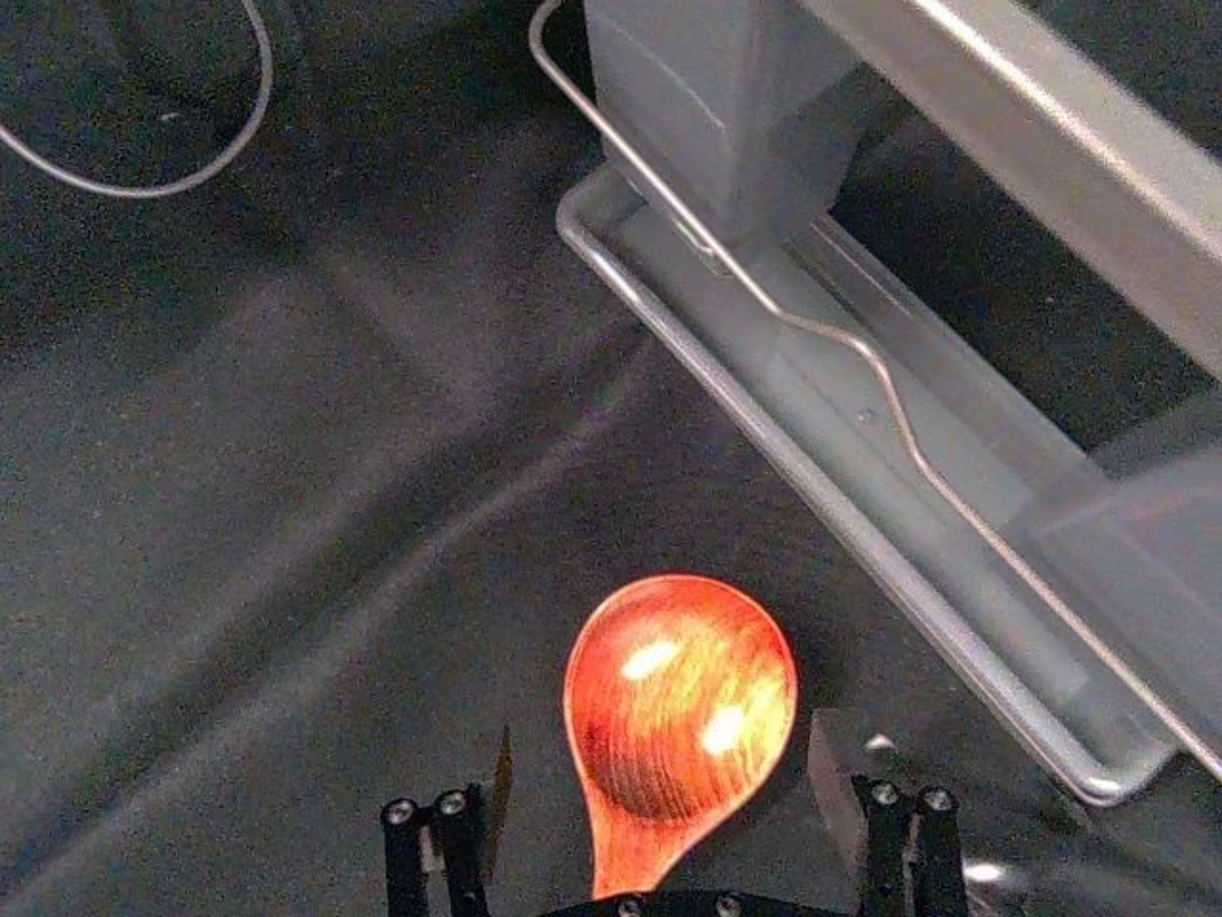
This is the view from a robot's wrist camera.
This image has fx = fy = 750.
the spoon @ (680, 679), width
Report lengths in meters. -> 0.061
The spoon @ (680, 679) is how far from the camera? Report lengths in meters. -> 0.202
